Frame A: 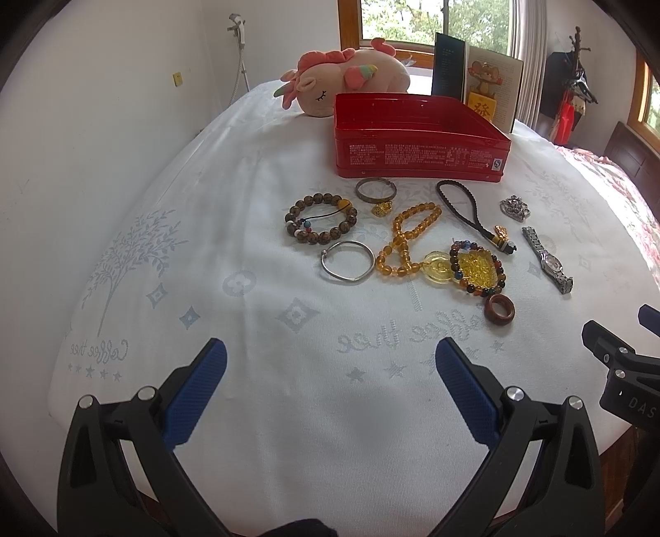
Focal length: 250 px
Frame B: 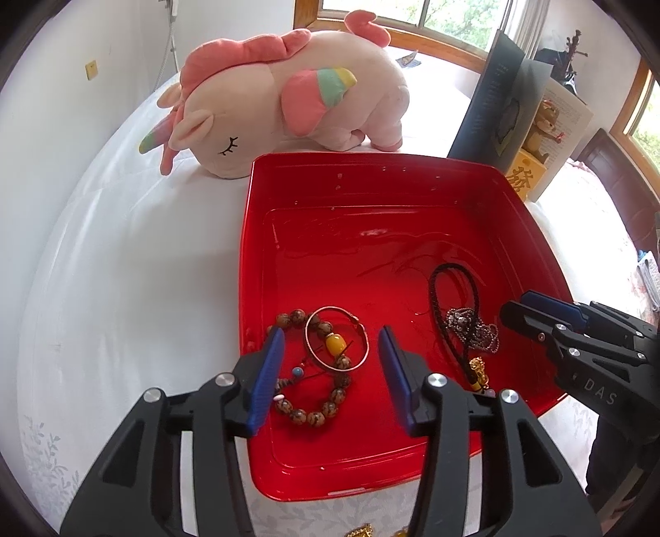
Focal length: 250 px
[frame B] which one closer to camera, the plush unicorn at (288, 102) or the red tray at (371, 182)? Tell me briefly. Looks like the plush unicorn.
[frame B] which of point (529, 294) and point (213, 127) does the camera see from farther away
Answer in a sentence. Point (213, 127) sits farther back.
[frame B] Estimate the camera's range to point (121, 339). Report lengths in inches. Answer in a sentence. It's roughly 6.3 inches from the lens.
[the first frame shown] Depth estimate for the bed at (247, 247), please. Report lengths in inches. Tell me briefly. About 10.0 inches.
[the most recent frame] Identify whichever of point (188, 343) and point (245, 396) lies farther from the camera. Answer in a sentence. Point (188, 343), it's more distant.
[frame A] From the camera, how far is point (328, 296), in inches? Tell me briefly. Estimated at 8.2 inches.
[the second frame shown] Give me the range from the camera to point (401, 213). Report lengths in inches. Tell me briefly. Roughly 10.0 inches.
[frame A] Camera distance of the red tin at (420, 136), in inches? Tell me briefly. 10.4 inches or so.
